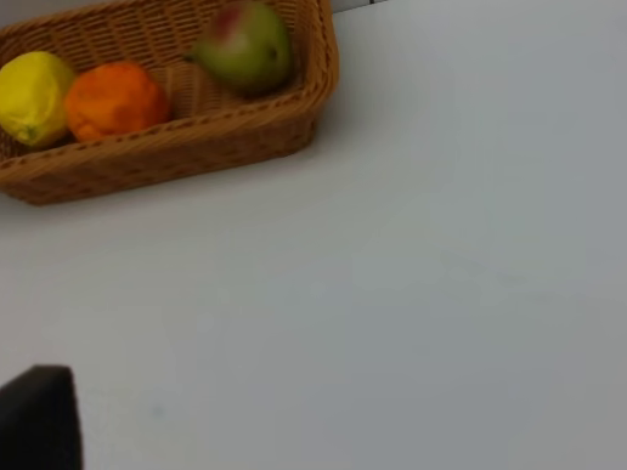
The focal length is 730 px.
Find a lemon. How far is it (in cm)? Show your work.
Pixel: (32, 84)
Edges: (24, 144), (38, 52)
Span in the image = √((38 - 24)² + (144 - 52)²) = 93 px
Real span ≈ 7.3 cm
Distance = focal length × real span / span in the image = 730 × 7.3 / 93 = 57.3 cm
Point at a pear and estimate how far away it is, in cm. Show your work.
Pixel: (246, 51)
Edges: (211, 20), (288, 74)
Span in the image = √((288 - 211)² + (74 - 20)²) = 94 px
Real span ≈ 7.0 cm
Distance = focal length × real span / span in the image = 730 × 7.0 / 94 = 54.4 cm
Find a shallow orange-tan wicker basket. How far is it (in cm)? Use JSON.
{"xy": [219, 130], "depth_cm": 49.4}
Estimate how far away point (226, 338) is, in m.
0.458
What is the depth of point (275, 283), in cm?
47.8
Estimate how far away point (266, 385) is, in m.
0.430
